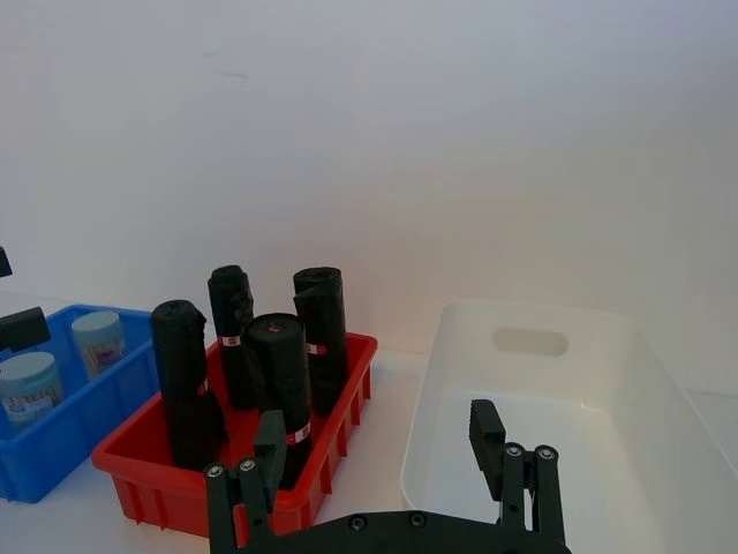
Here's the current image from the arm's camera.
**Question:** Can you tell how far the surface at (551, 22) is from the camera? Round it.
**Answer:** around 44 cm

**Question:** For this image, is the camera closer to the surface at (437, 24) or not, when compared with the surface at (399, 233)? (yes/no)
**Answer:** yes

**Question:** What's the distance to the surface at (102, 136) from the camera position? Round it.
**Answer:** around 63 cm

**Question:** is the camera less than 30 cm away from the surface at (514, 218)
(yes/no)
**Answer:** no

**Question:** Tell me the distance from the viewpoint to the surface at (610, 64). Round it.
**Answer:** around 44 cm

**Question:** the surface at (496, 362) further than 100 cm from cam
(yes/no)
**Answer:** no

**Question:** what's the real distance the surface at (102, 136) to the surface at (551, 22)
Round it.
**Answer:** around 58 cm

